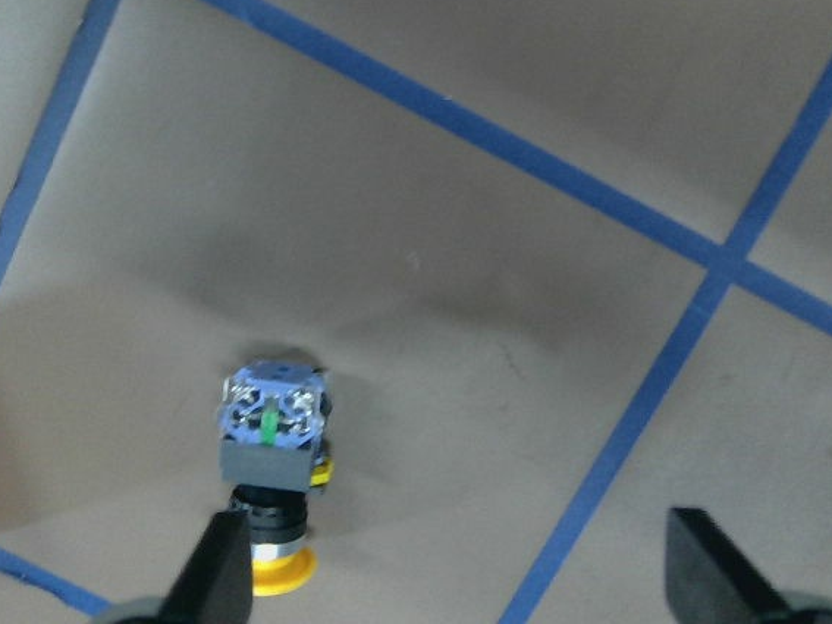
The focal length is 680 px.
4 centimeters forward along the gripper axis — would that still leave it short of the button at (276,448)? Answer yes or no.
yes

By how much, and which way, is the button at (276,448) off to the side of the gripper, in centimetres? Use a full sentence.
The left/right displacement of the button at (276,448) relative to the tool tip is 5.7 centimeters to the left.

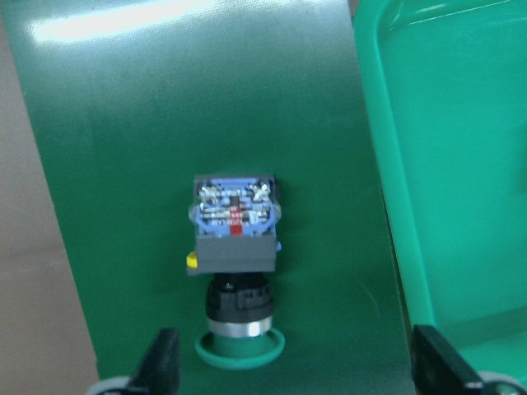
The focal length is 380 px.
By how much, and which way, is the conveyor belt at (123,165) off to the side of the gripper, in centimetres? Use a full sentence.
The left/right displacement of the conveyor belt at (123,165) relative to the tool tip is 7.5 centimeters to the left.

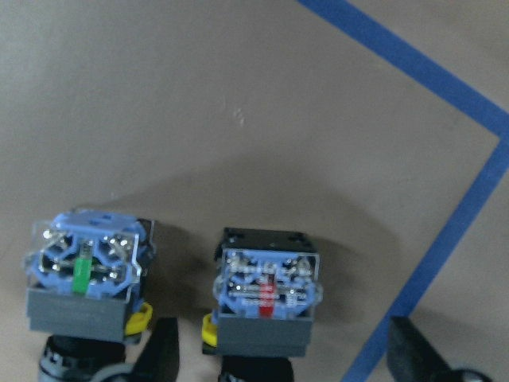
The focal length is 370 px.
By how much, and which way, is the outer yellow button at (138,320) off to the side of the gripper, in centimetres? Use a full sentence.
The left/right displacement of the outer yellow button at (138,320) relative to the tool tip is 5.4 centimeters to the left.

